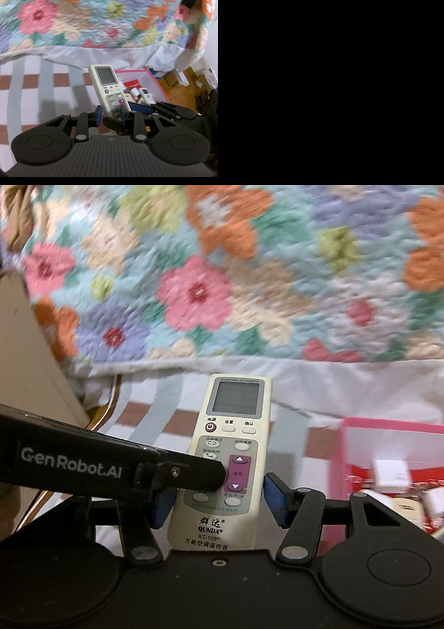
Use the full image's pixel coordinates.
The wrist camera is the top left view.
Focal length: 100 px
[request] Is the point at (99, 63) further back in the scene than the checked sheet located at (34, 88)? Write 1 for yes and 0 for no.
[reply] 1
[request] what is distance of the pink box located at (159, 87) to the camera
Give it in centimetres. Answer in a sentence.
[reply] The range from the camera to the pink box located at (159, 87) is 49.4 cm.
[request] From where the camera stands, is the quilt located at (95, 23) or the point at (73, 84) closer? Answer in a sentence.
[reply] Of the quilt located at (95, 23) and the point at (73, 84), nearest the camera position is the quilt located at (95, 23).
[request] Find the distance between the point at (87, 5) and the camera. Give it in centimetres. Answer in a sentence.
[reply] The point at (87, 5) appears at a camera distance of 25.3 cm.
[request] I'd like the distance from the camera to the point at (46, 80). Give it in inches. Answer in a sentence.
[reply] From the lens, the point at (46, 80) is about 14.0 in away.
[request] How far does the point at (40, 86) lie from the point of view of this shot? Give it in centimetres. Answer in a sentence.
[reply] The point at (40, 86) lies at roughly 33.1 cm from the camera.
